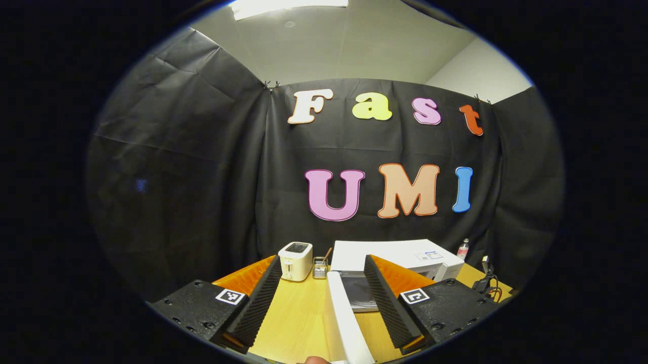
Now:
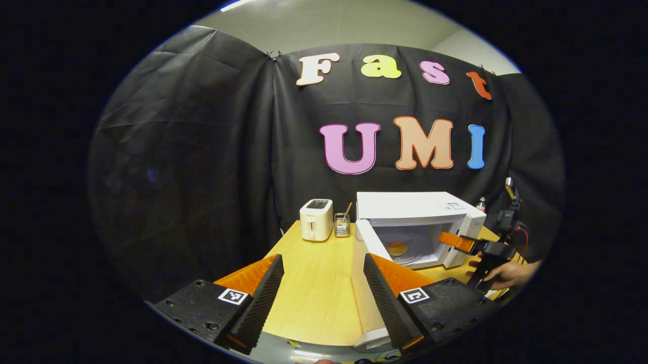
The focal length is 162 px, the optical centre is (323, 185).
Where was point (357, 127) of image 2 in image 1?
[342, 174]
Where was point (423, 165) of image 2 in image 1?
[406, 212]
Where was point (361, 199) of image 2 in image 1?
[337, 248]
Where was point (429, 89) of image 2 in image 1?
[418, 131]
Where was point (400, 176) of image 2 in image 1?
[382, 223]
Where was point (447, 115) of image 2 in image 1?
[435, 159]
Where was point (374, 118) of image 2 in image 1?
[360, 164]
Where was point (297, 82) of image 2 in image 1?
[289, 119]
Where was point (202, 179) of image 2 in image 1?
[186, 211]
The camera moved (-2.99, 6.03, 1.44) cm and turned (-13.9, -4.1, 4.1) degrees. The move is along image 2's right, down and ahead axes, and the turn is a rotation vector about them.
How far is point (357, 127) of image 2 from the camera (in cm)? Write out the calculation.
In image 1: (342, 174)
Lens distortion: too large to triangulate
Depth by eye ≈ 76.0 cm
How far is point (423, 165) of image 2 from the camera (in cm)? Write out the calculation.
In image 1: (406, 212)
Lens distortion: too large to triangulate
Depth by eye ≈ 71.3 cm
